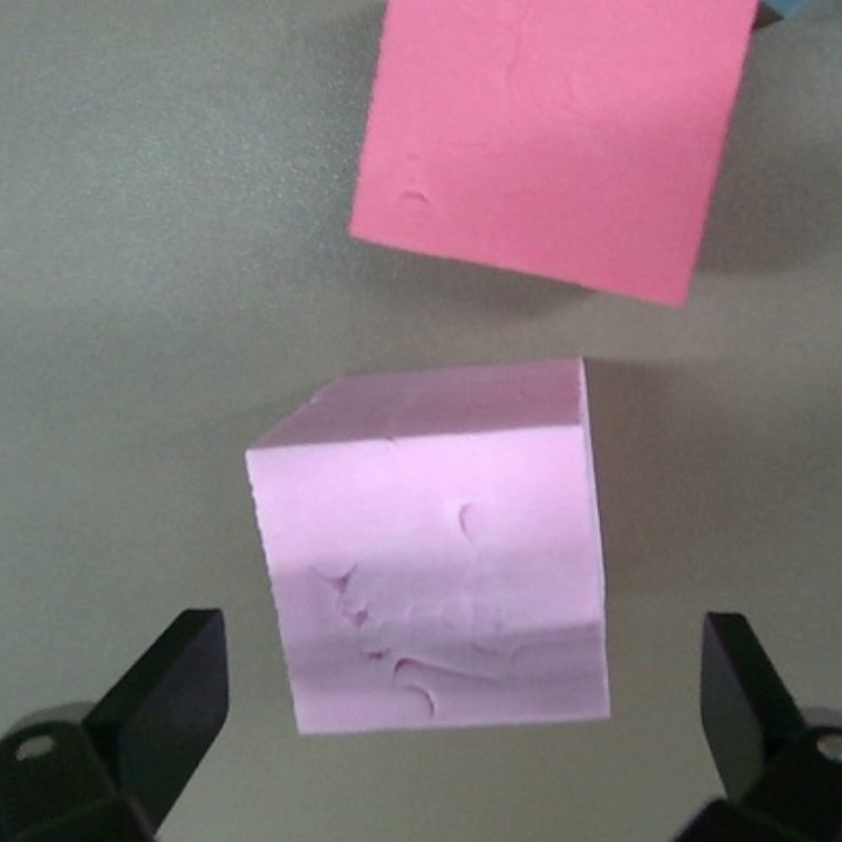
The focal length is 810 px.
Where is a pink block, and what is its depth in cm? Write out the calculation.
Position in the image: (565, 44)
Edges: (382, 54), (728, 123)
Size in pixels = sqrt((728 - 382)**2 + (123 - 54)**2) = 353 px
Actual size ~ 5.8 cm
Depth = focal length * actual size / size in pixels = 810 * 5.8 / 353 = 13.3 cm
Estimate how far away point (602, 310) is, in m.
0.20
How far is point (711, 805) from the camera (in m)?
0.09
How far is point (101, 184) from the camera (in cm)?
20.4
